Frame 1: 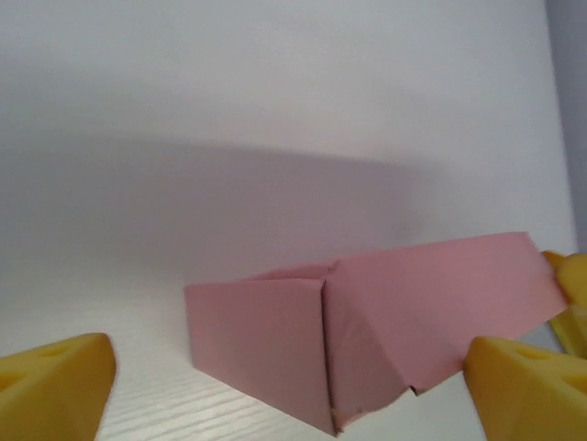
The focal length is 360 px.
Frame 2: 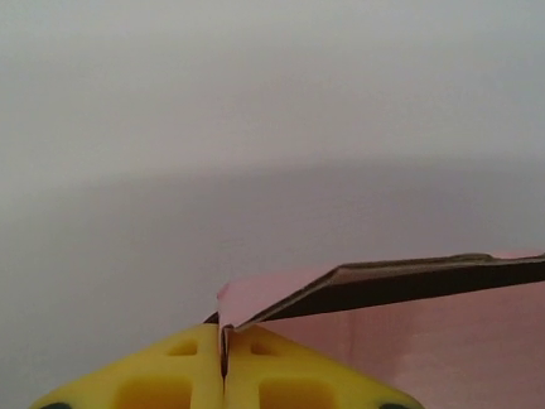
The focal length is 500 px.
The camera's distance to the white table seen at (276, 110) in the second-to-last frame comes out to 0.219 m.
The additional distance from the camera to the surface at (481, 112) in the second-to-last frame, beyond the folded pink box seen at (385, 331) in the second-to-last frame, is 0.294 m.
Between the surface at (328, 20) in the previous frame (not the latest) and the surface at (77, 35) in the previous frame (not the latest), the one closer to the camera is the surface at (77, 35) in the previous frame (not the latest).
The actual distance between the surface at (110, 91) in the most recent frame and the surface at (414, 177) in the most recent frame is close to 0.148 m.
